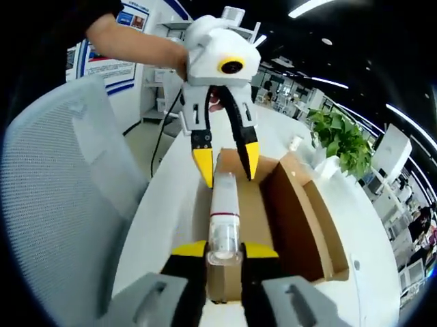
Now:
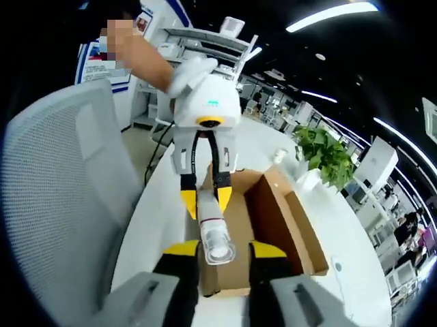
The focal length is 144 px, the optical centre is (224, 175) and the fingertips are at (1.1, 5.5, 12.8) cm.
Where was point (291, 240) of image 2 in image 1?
[311, 235]
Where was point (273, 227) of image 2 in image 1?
[291, 221]
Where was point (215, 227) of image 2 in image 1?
[224, 224]
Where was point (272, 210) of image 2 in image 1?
[289, 202]
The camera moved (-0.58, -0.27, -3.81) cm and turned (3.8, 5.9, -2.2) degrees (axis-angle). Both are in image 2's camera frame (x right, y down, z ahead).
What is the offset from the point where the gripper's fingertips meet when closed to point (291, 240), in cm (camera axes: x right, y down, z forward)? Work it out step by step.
In image 1: (311, 235)
Lens distortion: too large to triangulate
Depth ≈ 23.5 cm
Right of the camera ≈ 12.8 cm
Down from the camera ≈ 12.5 cm
From the fingertips = (right, down, depth) − fingertips = (12.8, 12.5, 23.5) − (1.1, 5.5, 12.8) = (11.7, 7.0, 10.7) cm
If I closed now, would that point be between the fingertips? no
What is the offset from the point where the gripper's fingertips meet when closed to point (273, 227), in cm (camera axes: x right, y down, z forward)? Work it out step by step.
In image 1: (291, 221)
Lens distortion: too large to triangulate
Depth ≈ 29.4 cm
Right of the camera ≈ 10.9 cm
Down from the camera ≈ 11.8 cm
From the fingertips = (right, down, depth) − fingertips = (10.9, 11.8, 29.4) − (1.1, 5.5, 12.8) = (9.8, 6.3, 16.6) cm
If I closed now, would that point be between the fingertips? no
